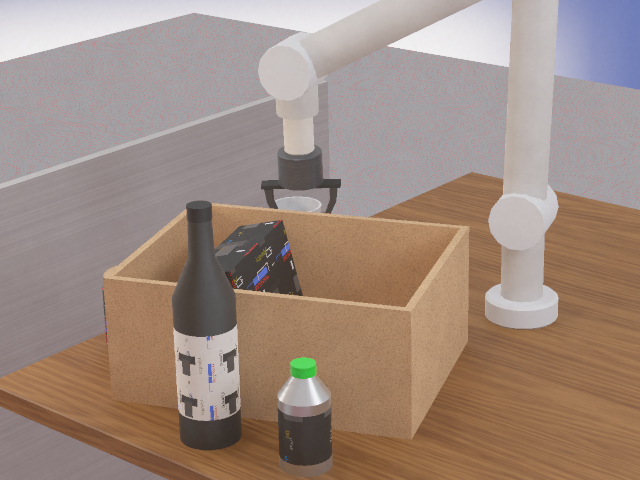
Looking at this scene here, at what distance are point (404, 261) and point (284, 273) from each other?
0.167 meters

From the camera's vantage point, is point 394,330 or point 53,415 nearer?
point 394,330

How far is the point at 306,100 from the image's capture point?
220.6cm

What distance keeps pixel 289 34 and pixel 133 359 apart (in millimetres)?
6005

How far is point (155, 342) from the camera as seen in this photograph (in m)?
1.965

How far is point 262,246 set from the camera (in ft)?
6.750

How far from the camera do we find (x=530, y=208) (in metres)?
2.131

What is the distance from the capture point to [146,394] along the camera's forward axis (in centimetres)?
199.7

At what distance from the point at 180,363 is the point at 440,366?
0.358 metres

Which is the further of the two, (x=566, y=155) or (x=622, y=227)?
(x=566, y=155)

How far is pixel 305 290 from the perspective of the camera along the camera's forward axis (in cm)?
220.4

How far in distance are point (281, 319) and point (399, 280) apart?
0.993ft

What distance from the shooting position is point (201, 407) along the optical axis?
1863mm

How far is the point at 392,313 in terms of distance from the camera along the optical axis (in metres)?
1.846

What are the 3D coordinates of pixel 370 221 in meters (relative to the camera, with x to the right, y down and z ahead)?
(0.069, -0.025, 2.135)

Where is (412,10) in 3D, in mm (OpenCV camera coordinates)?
(125, -309, 2100)

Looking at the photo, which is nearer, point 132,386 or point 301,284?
point 132,386
